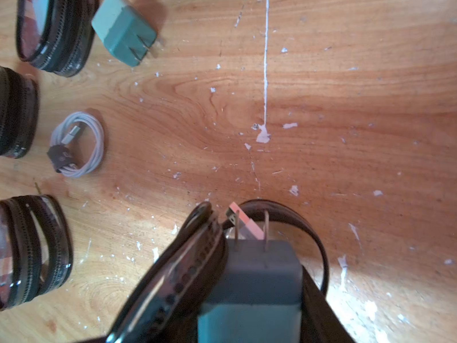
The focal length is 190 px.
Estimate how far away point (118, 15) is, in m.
0.16
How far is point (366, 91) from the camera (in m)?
0.12
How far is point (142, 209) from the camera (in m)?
0.18
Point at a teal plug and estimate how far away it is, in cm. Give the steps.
Position in the image: (125, 32)
Edge pixels: (105, 47), (139, 13)
Size in pixels = √((139 - 105)² + (47 - 13)²) = 48 px
Actual size ≈ 4.1 cm
Depth = focal length · actual size / size in pixels = 190 · 4.1 / 48 = 16.2 cm
